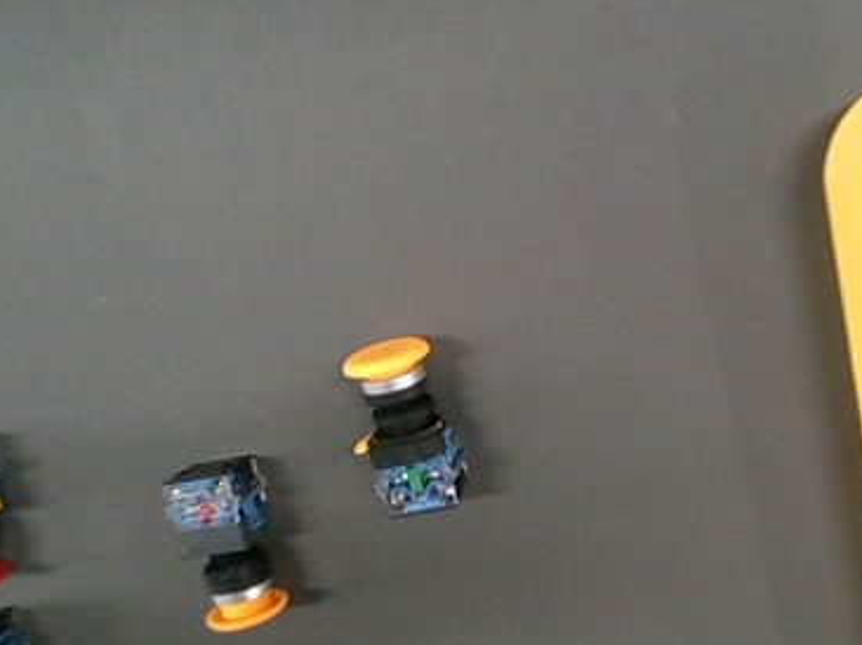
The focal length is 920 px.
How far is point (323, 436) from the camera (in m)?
0.443
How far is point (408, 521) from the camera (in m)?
0.452
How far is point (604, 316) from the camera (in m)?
0.411
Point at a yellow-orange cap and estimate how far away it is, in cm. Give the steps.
Pixel: (382, 361)
Edges: (343, 374), (428, 346)
Span in the image = √((428 - 343)² + (374 - 346)²) = 89 px
Actual span ≈ 3.9 cm
Distance from the camera = focal length × actual span / span in the image = 920 × 3.9 / 89 = 40.3 cm
